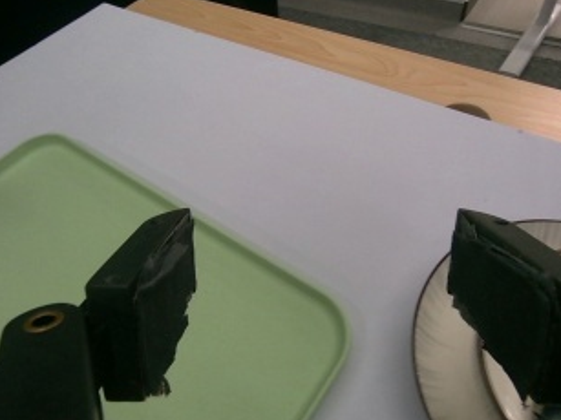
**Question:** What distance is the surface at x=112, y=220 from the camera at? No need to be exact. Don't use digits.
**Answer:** thirty-four centimetres

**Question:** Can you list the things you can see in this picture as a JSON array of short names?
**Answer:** ["green tray", "cream plates with dark rims", "black gripper fingers", "white table surface", "light wood surface"]

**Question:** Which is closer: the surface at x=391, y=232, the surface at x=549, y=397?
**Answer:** the surface at x=549, y=397

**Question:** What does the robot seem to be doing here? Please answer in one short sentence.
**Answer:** It seems to be handling dishes on a table, with its open gripper over them.

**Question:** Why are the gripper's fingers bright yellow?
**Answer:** They aren't yellow; they're black.

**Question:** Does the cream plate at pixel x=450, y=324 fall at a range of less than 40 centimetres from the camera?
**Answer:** yes

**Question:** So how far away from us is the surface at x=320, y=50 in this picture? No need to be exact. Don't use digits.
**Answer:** forty-nine centimetres

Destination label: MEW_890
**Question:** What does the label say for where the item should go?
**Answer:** MEW_890

